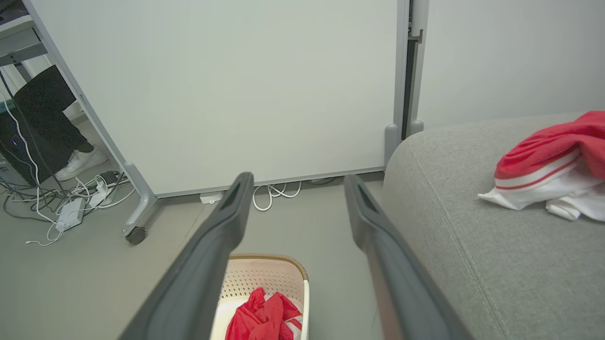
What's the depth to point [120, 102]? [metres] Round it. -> 0.72 m
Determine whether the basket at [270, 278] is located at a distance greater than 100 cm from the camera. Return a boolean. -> false
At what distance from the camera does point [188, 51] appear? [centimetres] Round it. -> 64 cm
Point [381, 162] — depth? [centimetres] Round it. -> 83 cm
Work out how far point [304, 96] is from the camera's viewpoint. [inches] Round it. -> 28 in
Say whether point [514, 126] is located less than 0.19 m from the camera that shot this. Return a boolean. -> false
